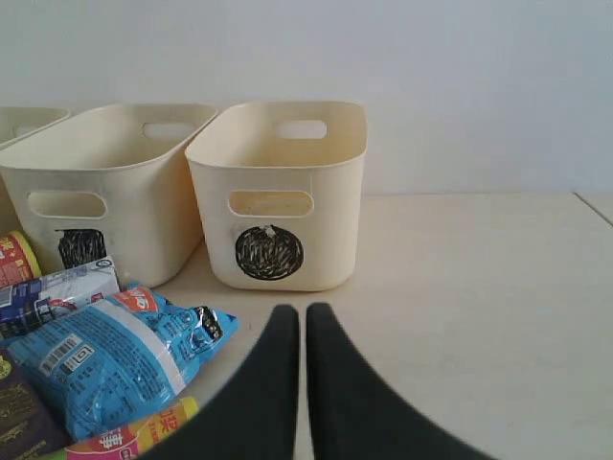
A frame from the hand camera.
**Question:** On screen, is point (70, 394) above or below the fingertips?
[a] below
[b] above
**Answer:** a

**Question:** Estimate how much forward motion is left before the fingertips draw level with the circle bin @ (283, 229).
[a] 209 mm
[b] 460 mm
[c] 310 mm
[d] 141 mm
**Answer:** c

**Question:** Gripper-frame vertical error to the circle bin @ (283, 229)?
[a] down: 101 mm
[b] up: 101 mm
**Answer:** a

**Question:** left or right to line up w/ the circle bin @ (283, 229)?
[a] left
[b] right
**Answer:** a

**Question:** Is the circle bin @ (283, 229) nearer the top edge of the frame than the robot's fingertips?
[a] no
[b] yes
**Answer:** b

